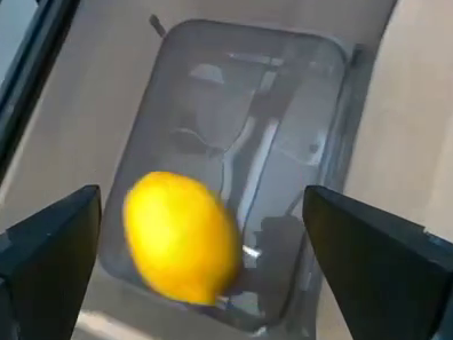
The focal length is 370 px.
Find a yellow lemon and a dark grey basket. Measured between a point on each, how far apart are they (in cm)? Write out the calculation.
Yellow lemon: pixel (181, 237), depth ~ 15.2 cm
Dark grey basket: pixel (262, 105), depth ~ 21.4 cm
Gap across the image ~ 7.7 cm
Depth gap = 21.4 - 15.2 = 6.2 cm
Straight-line distance = sqrt(gap across the image**2 + depth gap**2) = sqrt(7.7**2 + 6.2**2) = 9.9 cm
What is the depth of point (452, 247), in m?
0.067
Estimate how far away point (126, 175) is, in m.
0.223
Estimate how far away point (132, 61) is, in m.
0.218
